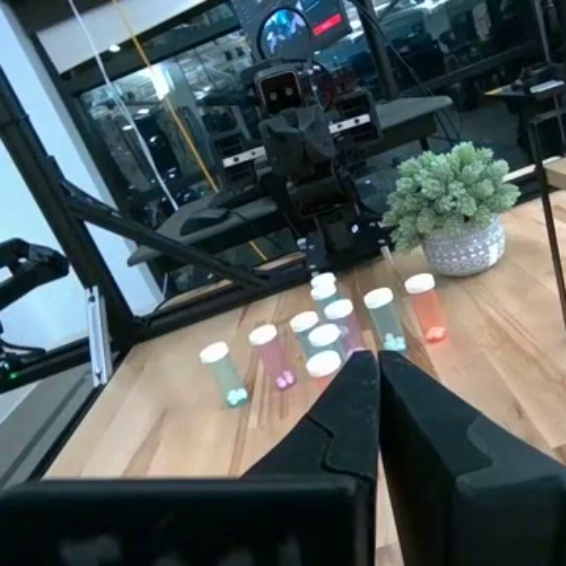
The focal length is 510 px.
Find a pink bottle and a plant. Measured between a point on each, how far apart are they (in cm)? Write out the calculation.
Pink bottle: at (266, 340), depth ≈ 48.0 cm
Plant: at (452, 195), depth ≈ 52.7 cm
Gap across the image ≈ 23.4 cm
Depth gap = 52.7 - 48.0 = 4.7 cm
Distance = sqrt(gap across the image^2 + depth gap^2) = sqrt(23.4^2 + 4.7^2) = 23.9 cm
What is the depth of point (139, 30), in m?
3.114
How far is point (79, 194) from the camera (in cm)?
71.7
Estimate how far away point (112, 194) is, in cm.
353.5
